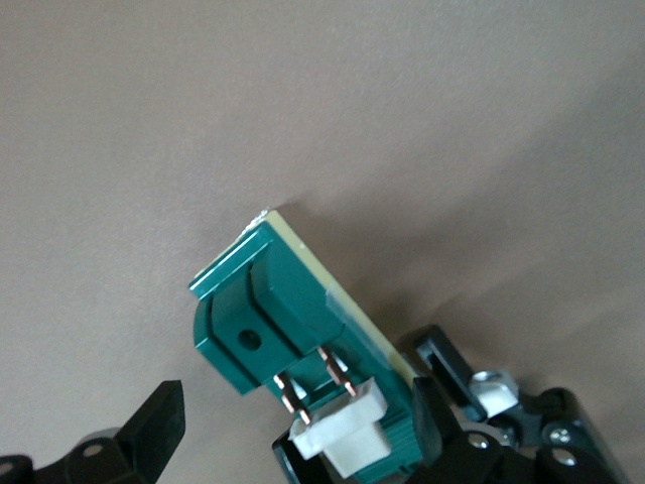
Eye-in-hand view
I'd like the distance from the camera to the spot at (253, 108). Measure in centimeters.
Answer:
About 15.8 centimeters from the camera.
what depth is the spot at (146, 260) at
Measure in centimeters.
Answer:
Roughly 18.7 centimeters from the viewpoint.
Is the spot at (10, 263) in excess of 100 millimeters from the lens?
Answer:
Yes.
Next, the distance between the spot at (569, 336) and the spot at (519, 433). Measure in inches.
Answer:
Best guess: 1.9 inches.
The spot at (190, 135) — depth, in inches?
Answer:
Around 6.5 inches.
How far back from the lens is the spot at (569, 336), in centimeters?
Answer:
The depth is 16.6 centimeters.
